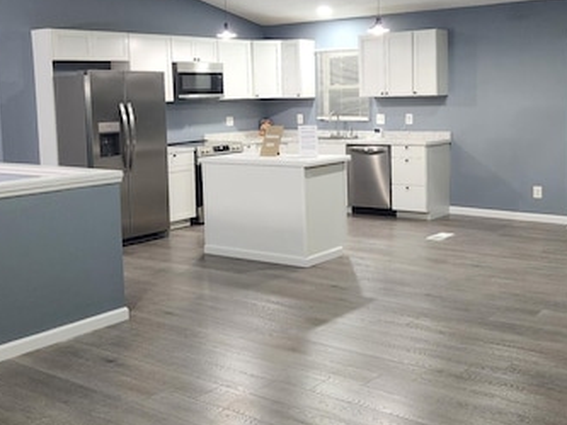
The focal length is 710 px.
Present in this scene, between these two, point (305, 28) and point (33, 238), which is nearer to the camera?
point (33, 238)

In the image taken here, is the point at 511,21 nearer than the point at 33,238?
No

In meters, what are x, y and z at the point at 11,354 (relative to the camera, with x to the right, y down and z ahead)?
(-1.43, 0.74, 3.92)

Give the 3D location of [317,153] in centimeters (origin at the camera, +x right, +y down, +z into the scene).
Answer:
(29, -50, 592)

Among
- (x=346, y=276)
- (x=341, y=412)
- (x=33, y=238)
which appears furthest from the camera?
(x=346, y=276)

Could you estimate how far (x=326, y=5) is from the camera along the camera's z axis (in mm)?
7976

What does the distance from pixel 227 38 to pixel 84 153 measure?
7.80 feet

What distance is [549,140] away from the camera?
7.12 m

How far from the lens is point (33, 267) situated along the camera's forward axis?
3.99 m

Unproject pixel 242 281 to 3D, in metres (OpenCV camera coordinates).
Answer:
(-0.29, 0.50, 5.31)

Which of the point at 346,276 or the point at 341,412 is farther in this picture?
the point at 346,276

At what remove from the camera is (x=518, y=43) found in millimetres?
7191

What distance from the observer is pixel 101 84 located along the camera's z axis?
21.0 ft

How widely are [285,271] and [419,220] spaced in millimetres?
2578

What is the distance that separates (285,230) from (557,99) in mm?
3307

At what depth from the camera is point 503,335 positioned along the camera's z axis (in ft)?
13.1

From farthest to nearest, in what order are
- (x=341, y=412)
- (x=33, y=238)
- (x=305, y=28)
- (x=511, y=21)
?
(x=305, y=28), (x=511, y=21), (x=33, y=238), (x=341, y=412)

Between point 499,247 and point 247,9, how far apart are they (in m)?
4.27

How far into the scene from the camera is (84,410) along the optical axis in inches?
128

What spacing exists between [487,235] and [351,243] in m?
1.36

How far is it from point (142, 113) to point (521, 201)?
401cm

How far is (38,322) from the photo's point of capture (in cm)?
406

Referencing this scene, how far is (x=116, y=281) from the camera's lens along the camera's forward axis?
4.45 meters
